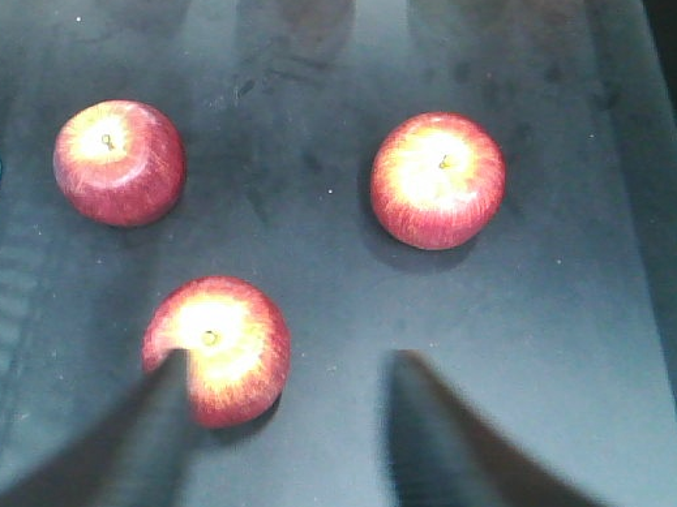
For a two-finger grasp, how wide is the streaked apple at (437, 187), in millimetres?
roughly 81 millimetres
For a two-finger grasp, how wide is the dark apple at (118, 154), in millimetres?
roughly 76 millimetres
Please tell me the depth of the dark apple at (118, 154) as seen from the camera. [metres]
roughly 0.380 metres
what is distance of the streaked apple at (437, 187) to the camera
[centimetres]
roughly 36.7 centimetres
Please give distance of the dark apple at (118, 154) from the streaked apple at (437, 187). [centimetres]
roughly 18.6 centimetres
